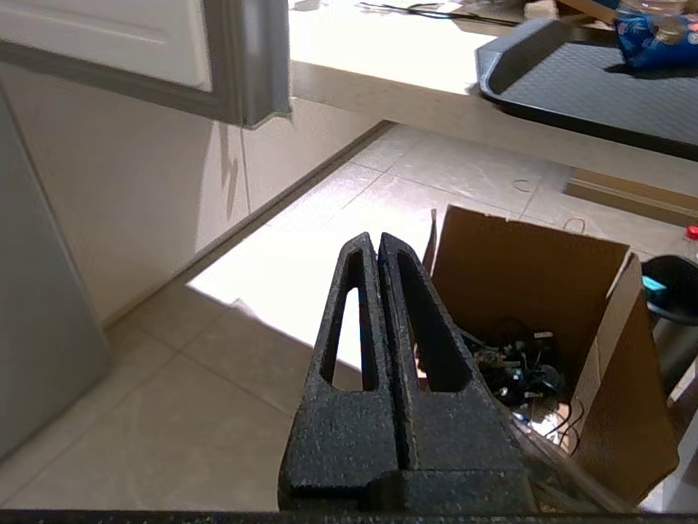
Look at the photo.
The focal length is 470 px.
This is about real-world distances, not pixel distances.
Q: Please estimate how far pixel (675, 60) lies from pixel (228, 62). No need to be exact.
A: Roughly 17 inches in a straight line.
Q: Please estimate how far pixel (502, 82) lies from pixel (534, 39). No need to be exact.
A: Roughly 4 inches in a straight line.
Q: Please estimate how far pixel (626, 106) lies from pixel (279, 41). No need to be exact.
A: Roughly 12 inches in a straight line.
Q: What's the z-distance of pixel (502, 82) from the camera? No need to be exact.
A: About 16 inches from the camera.
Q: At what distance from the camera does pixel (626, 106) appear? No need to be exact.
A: I'd say 15 inches.
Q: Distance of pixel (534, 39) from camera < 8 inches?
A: No
